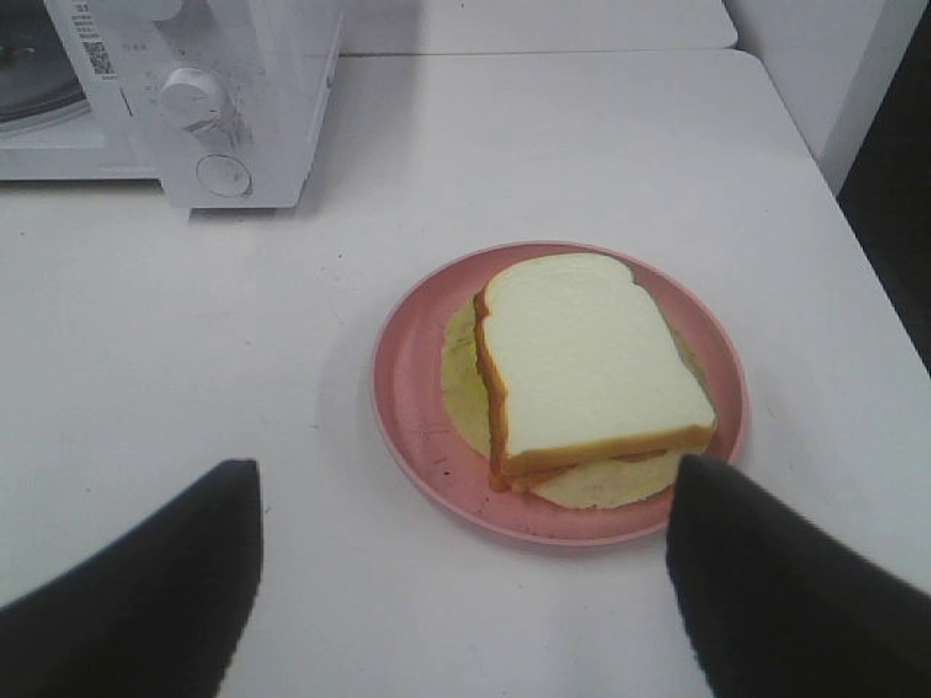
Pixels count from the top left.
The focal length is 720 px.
What is the forward (approach-axis) distance from the jaw tips to the round pink plate at (x=416, y=391), in centimetres?
=> 27.7 centimetres
Euclidean distance, fingertips → the sandwich at (x=591, y=364), in centimetres?
=> 26.5 centimetres
Relative to my fingertips, how far to the side is the round pink plate at (x=416, y=391), in centimetres?
=> left by 2.2 centimetres
